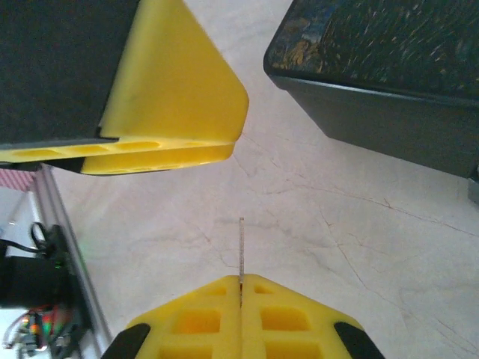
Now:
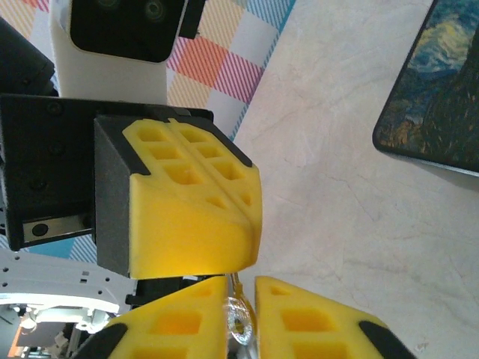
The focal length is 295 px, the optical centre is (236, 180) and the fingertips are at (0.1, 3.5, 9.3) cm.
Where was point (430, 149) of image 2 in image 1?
[327, 69]
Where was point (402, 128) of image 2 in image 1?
[298, 48]
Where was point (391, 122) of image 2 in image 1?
[285, 43]
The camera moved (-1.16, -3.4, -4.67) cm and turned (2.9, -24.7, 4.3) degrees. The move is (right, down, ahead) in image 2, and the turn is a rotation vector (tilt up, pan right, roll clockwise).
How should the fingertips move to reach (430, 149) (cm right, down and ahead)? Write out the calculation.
Match in image 1: (327, 69)
Lens distortion: small
Corrected for the turn = (327, 69) rotated by (-2.9, 24.7, -4.3) degrees = (484, 45)
Disparity in y = 45 − 149 = -104 px
Pixels from centre = 45 − 180 = -135 px
Depth = (focal length × move down − pixels from centre × move ahead) ÷ disparity = (295 × (-3.4) − (-135) × (-4.67)) ÷ (-104) = (-1003 − 630.45) ÷ (-104) = -1633.45 ÷ (-104) = 15.7 cm
Right of the camera ≈ 10.5 cm
Down from the camera ≈ -1.6 cm
Offset = (right, down, depth) − fingertips = (10.5, -1.6, 15.7) − (0.1, 3.5, 9.3) = (10.4, -5.1, 6.4) cm
Between the fingers? no
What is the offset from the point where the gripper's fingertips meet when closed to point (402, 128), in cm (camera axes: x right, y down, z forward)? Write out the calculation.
Match in image 1: (298, 48)
Lens distortion: small
Corrected for the turn = (298, 48) rotated by (-2.9, 24.7, -4.3) degrees = (438, 31)
Disparity in y = 31 − 128 = -97 px
Pixels from centre = 31 − 180 = -149 px
Depth = (focal length × move down − pixels from centre × move ahead) ÷ disparity = (295 × (-3.4) − (-149) × (-4.67)) ÷ (-97) = (-1003 − 695.83) ÷ (-97) = -1698.83 ÷ (-97) = 17.5 cm
Right of the camera ≈ 10.0 cm
Down from the camera ≈ -3.1 cm
Offset = (right, down, depth) − fingertips = (10.0, -3.1, 17.5) − (0.1, 3.5, 9.3) = (9.9, -6.6, 8.2) cm
Between the fingers? no
